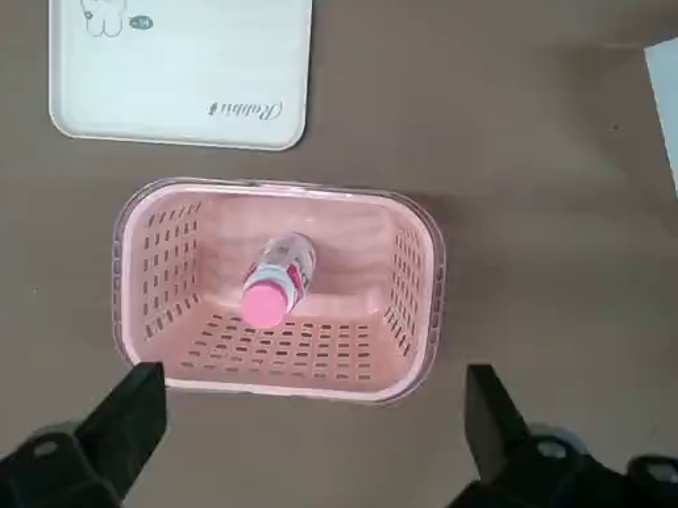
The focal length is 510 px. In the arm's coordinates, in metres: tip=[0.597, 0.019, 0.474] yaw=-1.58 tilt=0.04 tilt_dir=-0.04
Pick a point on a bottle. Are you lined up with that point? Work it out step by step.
Bottle: pixel (279, 282)
Where the gripper would land: (345, 214)
Gap right in the image ≈ -0.055 m
Gap up in the image ≈ -0.042 m
Image right, in the arm's axes = (cos(yaw), sin(yaw)) = (cos(-1.58), sin(-1.58)) = (-0.009, -1.000)
Image up, in the arm's axes = (-sin(yaw), cos(yaw)) = (1.000, -0.009)
Move = gap right · image right + gap up · image up = -0.055 · (-0.009, -1.000) + (-0.042) · (1.000, -0.009) = (-0.042, 0.055) m
Target = tip + move = (0.597, 0.019) + (-0.042, 0.055) = (0.555, 0.074) m
Length of the move = √((-0.042)² + 0.055²) = 0.069 m
Lined up (within 0.02 m)? 0.069 ≥ 0.02, so no
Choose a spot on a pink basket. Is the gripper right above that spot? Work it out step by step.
Pink basket: pixel (279, 388)
Where the gripper would land: (345, 214)
Gap right in the image ≈ -0.060 m
Gap up in the image ≈ -0.150 m
Image right, in the arm's axes = (cos(yaw), sin(yaw)) = (cos(-1.58), sin(-1.58)) = (-0.009, -1.000)
Image up, in the arm's axes = (-sin(yaw), cos(yaw)) = (1.000, -0.009)
Move = gap right · image right + gap up · image up = -0.060 · (-0.009, -1.000) + (-0.150) · (1.000, -0.009) = (-0.149, 0.061) m
Target = tip + move = (0.597, 0.019) + (-0.149, 0.061) = (0.448, 0.080) m
Length of the move = √((-0.149)² + 0.061²) = 0.161 m
Lined up (within 0.02 m)? 0.161 ≥ 0.02, so no
